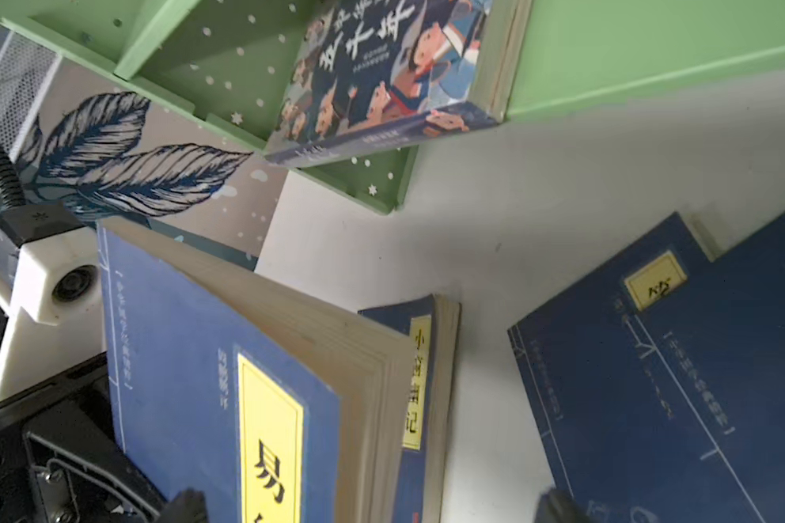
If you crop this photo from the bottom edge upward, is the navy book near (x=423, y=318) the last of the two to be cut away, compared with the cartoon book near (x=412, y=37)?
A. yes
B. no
B.
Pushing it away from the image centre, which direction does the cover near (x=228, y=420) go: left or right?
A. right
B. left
B.
